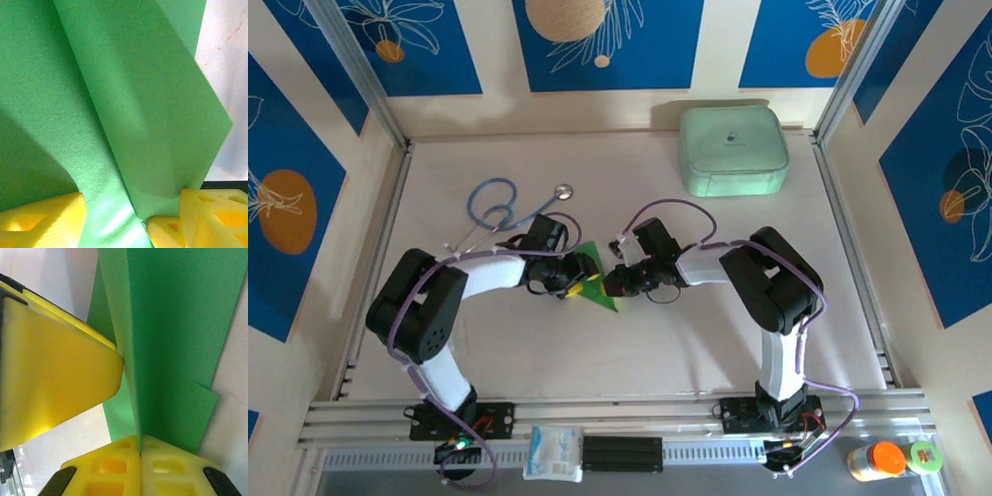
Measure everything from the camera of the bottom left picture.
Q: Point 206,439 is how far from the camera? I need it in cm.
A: 7.5 centimeters from the camera.
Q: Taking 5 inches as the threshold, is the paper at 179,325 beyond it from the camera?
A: No
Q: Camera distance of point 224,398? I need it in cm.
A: Depth: 7.0 centimeters.
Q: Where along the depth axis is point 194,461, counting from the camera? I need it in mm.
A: About 66 millimeters.
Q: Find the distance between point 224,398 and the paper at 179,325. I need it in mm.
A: About 32 millimeters, straight-line.
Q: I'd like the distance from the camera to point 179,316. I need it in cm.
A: 7.9 centimeters or so.
